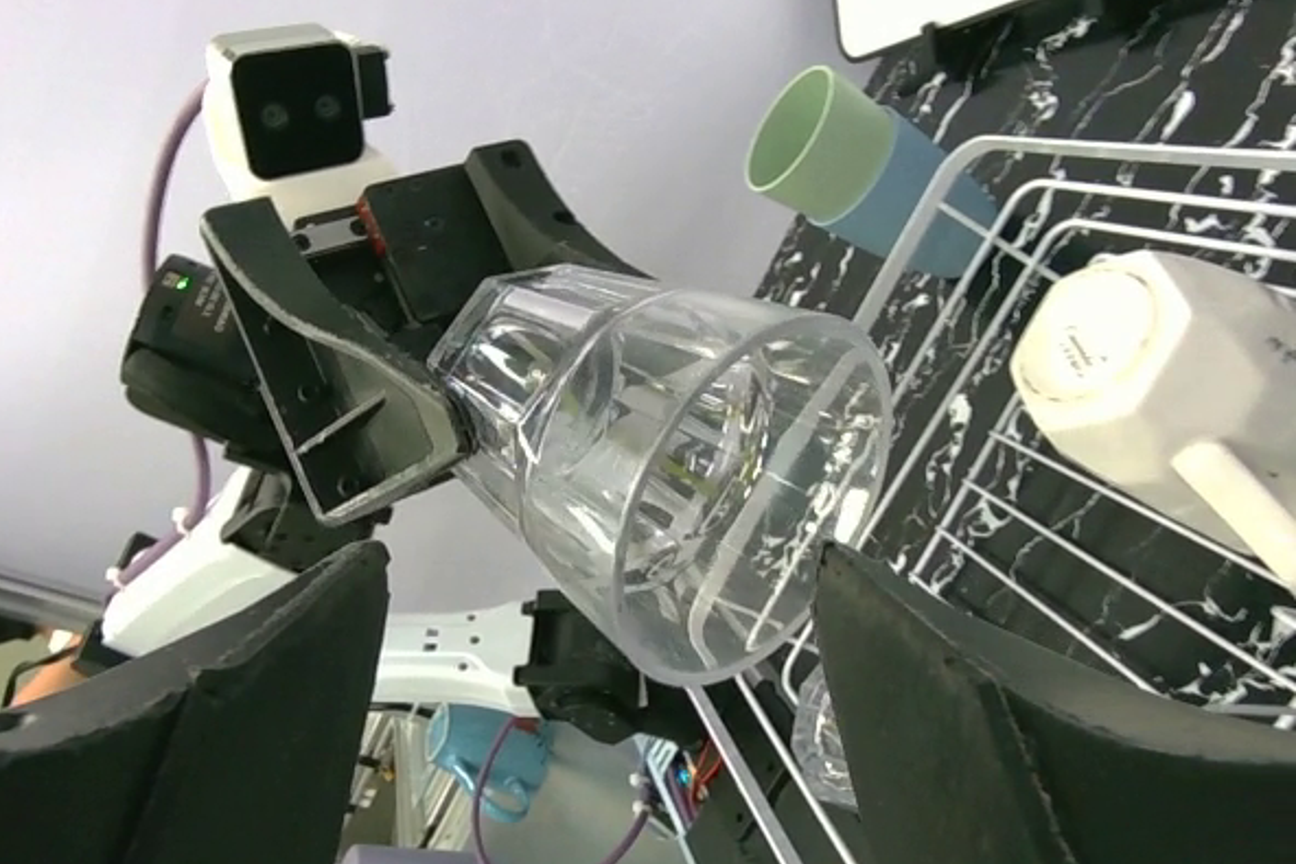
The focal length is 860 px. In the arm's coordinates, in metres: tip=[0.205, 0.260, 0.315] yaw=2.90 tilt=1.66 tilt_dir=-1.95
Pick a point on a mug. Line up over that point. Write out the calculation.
Mug: pixel (1152, 366)
Spot straight below the gripper: (614, 566)
Error right in the image ≈ 0.056 m
Error up in the image ≈ 0.111 m
Image right, in the arm's axes = (cos(yaw), sin(yaw)) = (cos(2.90), sin(2.90)) = (-0.971, 0.239)
Image up, in the arm's axes = (-sin(yaw), cos(yaw)) = (-0.239, -0.971)
Move = error right × image right + error up × image up = 0.056 × (-0.971, 0.239) + 0.111 × (-0.239, -0.971) = (-0.081, -0.094) m
Goal = tip + move = (0.205, 0.260) + (-0.081, -0.094) = (0.124, 0.166) m
Length of the move = √((-0.081)² + (-0.094)²) = 0.124 m
Already lined up (within 0.02 m)? 0.124 ≥ 0.02, so no
